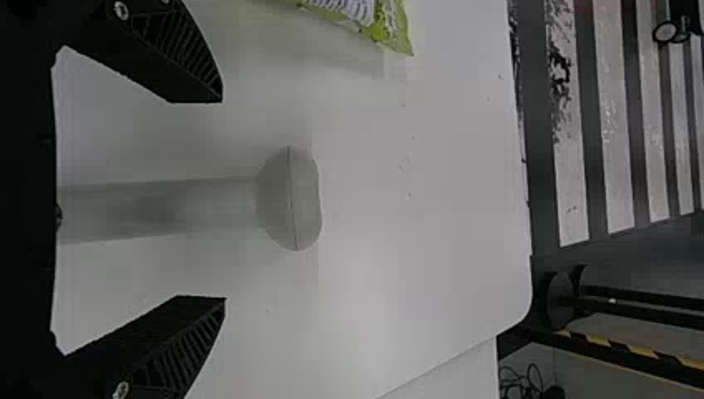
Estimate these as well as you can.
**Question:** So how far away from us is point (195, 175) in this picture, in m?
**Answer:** Around 0.242 metres

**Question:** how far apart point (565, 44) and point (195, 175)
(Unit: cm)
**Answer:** Around 267.7 centimetres

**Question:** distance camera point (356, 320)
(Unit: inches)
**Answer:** Around 12.4 inches

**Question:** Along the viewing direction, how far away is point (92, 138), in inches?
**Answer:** Around 8.3 inches

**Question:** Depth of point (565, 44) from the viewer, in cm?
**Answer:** Around 228.4 centimetres

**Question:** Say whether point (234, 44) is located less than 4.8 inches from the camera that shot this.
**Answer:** No

